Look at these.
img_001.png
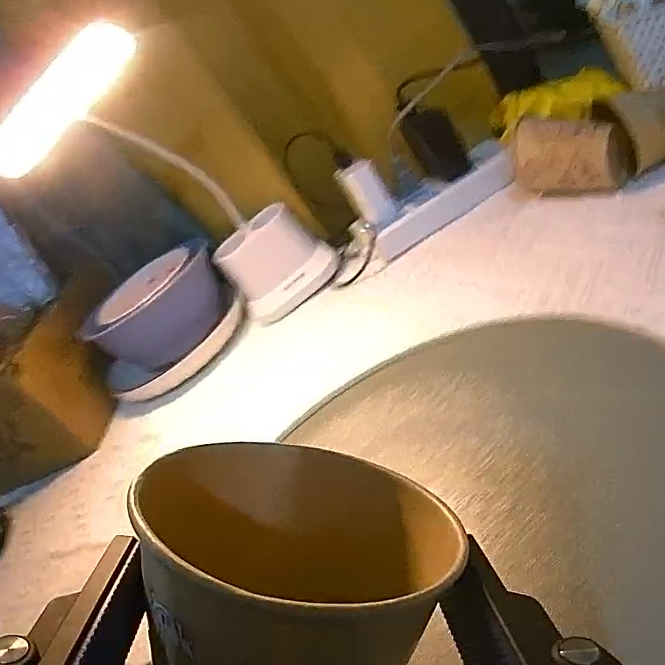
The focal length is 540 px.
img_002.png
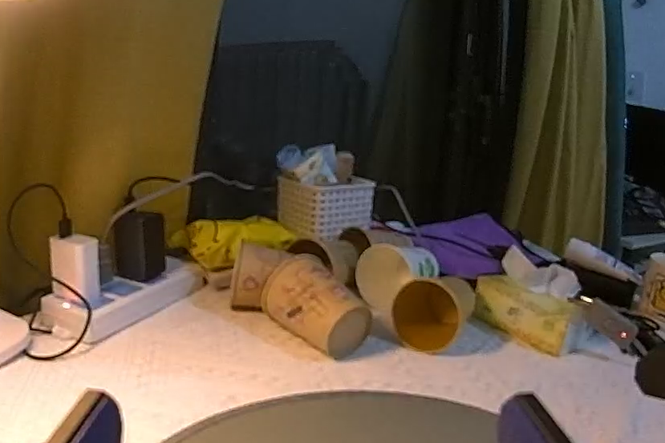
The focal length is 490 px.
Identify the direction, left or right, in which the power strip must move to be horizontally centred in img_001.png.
left
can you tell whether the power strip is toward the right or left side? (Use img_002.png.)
left
